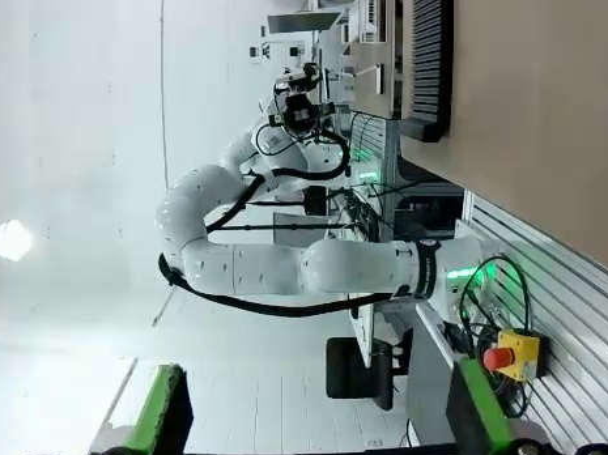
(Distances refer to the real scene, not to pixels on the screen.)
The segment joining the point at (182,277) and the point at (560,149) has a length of eighty-two centimetres.
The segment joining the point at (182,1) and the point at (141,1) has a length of forty-seven centimetres.
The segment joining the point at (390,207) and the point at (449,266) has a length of one hundred fourteen centimetres.
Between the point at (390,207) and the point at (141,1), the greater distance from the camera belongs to the point at (141,1).
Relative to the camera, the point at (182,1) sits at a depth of four hundred seventy-three centimetres.
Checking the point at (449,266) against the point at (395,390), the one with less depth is the point at (449,266).
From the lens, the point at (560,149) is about forty-five centimetres away.
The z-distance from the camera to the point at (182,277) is one hundred two centimetres.
